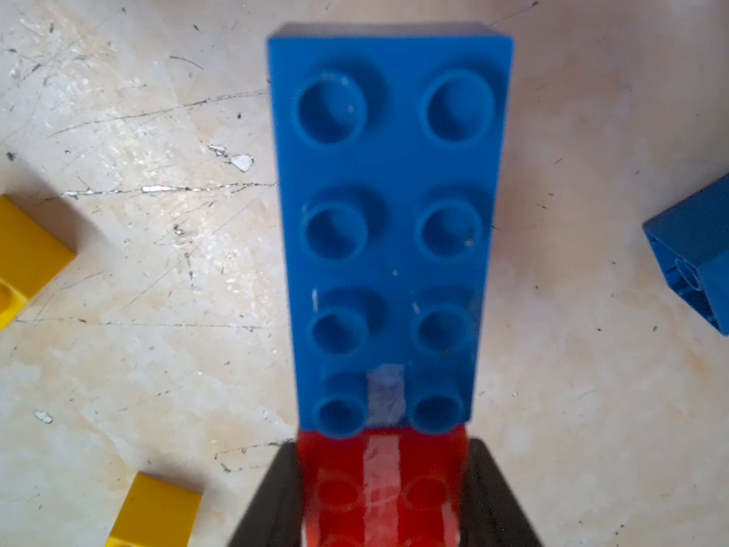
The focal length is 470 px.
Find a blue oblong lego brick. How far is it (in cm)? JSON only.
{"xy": [387, 175], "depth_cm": 6.6}
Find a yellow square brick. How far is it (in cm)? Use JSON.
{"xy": [156, 520], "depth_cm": 20.2}
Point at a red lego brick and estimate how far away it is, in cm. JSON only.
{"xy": [383, 479], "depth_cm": 8.7}
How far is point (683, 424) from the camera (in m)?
0.218
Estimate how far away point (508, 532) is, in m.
0.072
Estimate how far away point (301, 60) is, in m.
0.060
